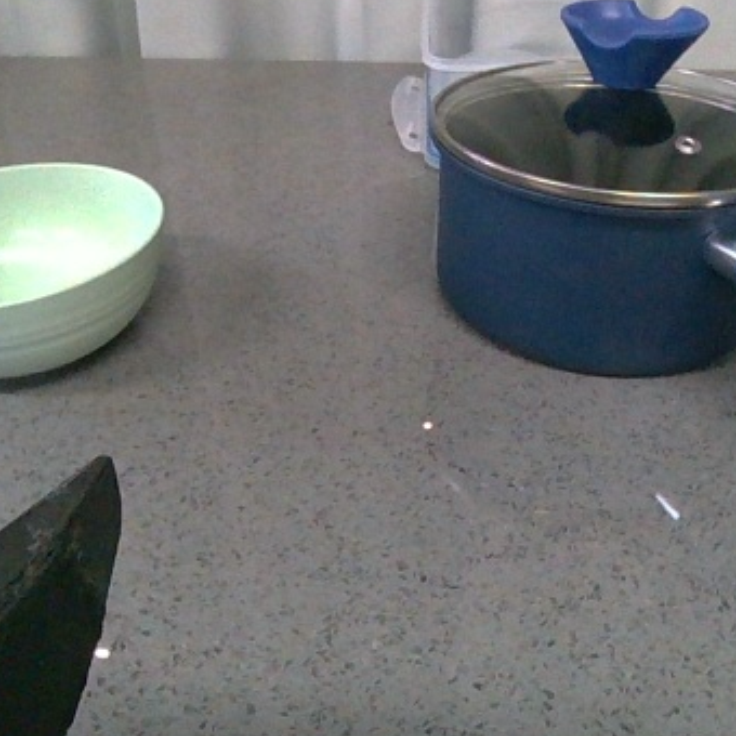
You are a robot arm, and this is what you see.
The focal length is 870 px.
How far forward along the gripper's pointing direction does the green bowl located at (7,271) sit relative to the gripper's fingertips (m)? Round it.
0.29 meters

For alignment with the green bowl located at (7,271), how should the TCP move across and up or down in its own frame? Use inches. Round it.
left by 8 inches, down by 5 inches

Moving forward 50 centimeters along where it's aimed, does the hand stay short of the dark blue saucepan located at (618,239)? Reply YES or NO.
NO

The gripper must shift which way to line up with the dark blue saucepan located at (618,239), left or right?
right

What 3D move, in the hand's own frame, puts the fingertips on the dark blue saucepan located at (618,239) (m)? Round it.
right by 0.08 meters, down by 0.08 meters, forward by 0.22 meters

